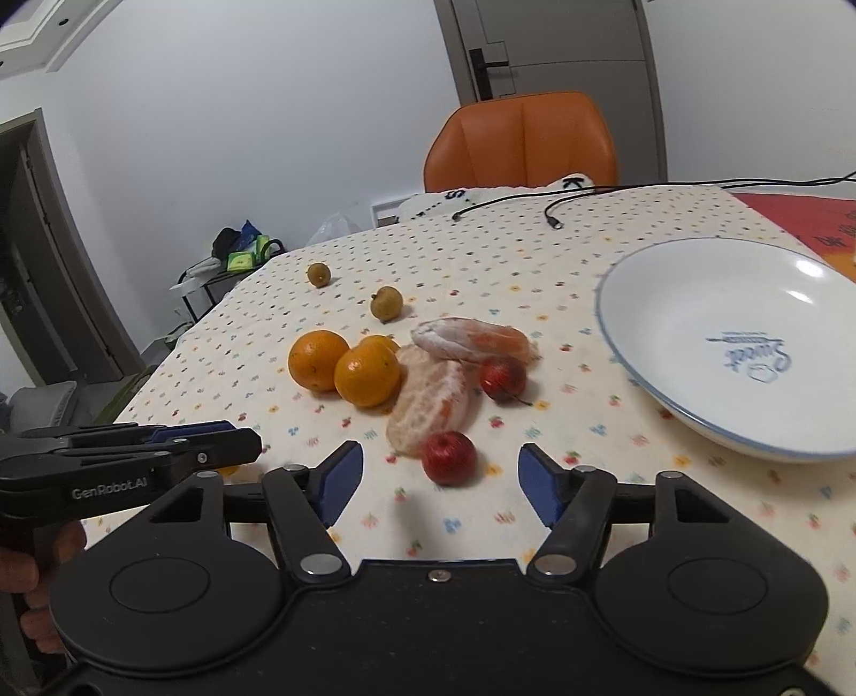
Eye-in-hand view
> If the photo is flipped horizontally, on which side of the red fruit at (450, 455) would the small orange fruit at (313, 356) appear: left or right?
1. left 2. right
2. right
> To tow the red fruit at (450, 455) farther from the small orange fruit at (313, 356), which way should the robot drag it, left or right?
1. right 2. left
1. right
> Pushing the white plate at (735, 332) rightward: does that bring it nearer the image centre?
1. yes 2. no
2. no
